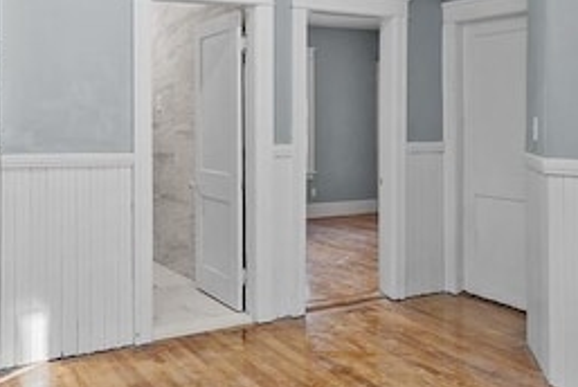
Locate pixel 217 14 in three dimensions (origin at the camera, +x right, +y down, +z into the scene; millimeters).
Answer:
(-530, -1295, 4638)

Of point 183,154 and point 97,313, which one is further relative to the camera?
point 183,154

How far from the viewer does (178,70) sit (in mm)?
5438

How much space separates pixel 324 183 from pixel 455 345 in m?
4.92

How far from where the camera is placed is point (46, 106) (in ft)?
11.5

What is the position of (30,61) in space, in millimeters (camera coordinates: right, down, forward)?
(-1420, -719, 3426)

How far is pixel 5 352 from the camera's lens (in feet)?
11.6

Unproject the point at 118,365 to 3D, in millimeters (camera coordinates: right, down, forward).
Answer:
(-941, 913, 3634)

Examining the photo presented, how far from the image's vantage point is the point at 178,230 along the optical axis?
18.3ft

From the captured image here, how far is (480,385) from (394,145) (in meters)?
1.90

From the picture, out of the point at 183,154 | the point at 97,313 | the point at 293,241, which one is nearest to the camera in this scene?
the point at 97,313

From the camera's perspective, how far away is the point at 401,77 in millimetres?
4896

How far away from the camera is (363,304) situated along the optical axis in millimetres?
4935

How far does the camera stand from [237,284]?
4.54 metres

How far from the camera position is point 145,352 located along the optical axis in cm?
385

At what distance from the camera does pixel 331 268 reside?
6.07 meters

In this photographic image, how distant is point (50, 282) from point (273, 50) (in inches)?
78.0

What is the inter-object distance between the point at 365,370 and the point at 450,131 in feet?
7.06

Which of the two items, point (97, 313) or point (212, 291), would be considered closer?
point (97, 313)

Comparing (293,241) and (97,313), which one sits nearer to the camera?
(97,313)

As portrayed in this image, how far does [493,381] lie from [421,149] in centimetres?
193

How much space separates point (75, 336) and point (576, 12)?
3114 millimetres

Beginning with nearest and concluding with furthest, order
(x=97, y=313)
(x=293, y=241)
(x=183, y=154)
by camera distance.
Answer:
(x=97, y=313), (x=293, y=241), (x=183, y=154)
